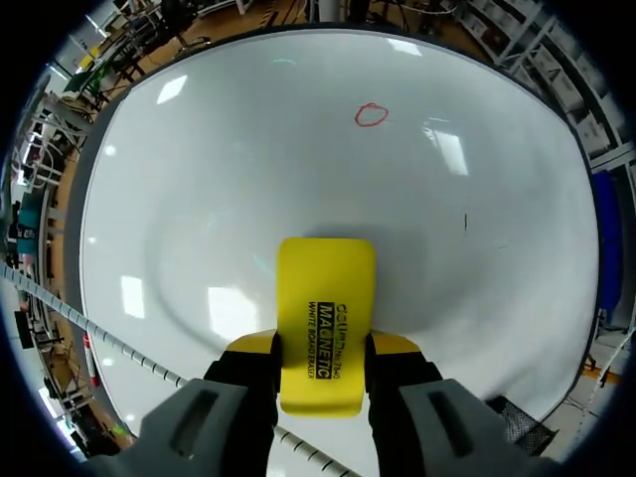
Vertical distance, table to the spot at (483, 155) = 0.0 in.
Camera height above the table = 5.1 in.
